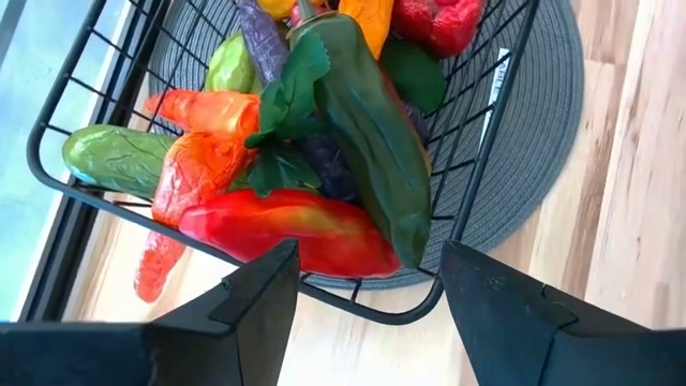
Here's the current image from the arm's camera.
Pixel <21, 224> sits 308 millimetres from the camera.
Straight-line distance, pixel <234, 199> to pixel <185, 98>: 109 millimetres.
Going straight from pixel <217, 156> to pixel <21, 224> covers 282 millimetres.
